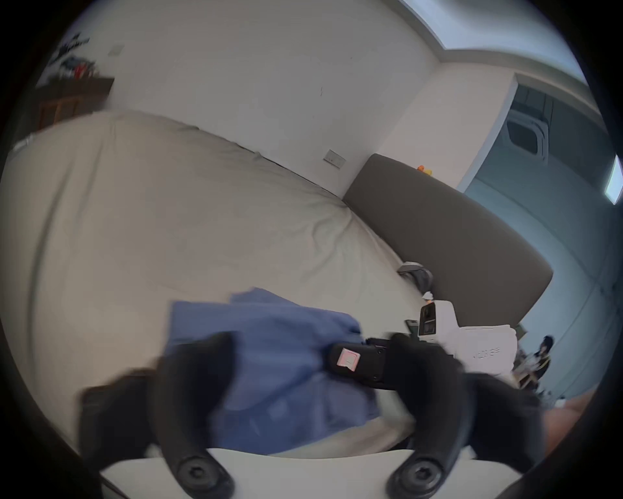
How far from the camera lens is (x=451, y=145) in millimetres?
812

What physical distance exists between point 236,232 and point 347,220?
695 mm

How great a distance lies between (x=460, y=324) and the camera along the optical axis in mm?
555

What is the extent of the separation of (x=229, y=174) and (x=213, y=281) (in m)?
0.493

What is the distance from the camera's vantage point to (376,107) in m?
1.122

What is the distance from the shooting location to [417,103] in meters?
1.071

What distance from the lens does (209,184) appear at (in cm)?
44.2

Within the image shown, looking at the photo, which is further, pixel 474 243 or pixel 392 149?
pixel 392 149

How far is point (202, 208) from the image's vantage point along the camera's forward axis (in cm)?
34.4

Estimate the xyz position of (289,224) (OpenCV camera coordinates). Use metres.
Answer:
(-0.063, -0.071, 0.512)

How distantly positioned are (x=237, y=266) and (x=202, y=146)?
0.753m

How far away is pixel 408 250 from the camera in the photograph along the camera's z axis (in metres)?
0.888

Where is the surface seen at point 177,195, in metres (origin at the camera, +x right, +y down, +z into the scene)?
(-0.292, -0.119, 0.321)

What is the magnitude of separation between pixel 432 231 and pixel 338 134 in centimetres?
98.0

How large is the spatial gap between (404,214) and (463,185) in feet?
1.345

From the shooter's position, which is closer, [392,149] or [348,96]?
[348,96]

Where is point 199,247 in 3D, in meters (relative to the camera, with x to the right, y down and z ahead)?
(-0.182, -0.005, 0.263)

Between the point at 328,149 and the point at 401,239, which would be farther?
the point at 328,149

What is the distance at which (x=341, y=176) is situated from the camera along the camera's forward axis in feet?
4.749

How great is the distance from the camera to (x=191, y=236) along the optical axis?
270 mm

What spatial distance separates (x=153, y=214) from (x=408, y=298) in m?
0.739

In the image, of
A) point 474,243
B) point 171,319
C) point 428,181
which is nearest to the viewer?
point 171,319

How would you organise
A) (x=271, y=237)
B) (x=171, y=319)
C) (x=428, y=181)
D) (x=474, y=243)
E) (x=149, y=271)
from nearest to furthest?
(x=171, y=319) → (x=149, y=271) → (x=271, y=237) → (x=474, y=243) → (x=428, y=181)
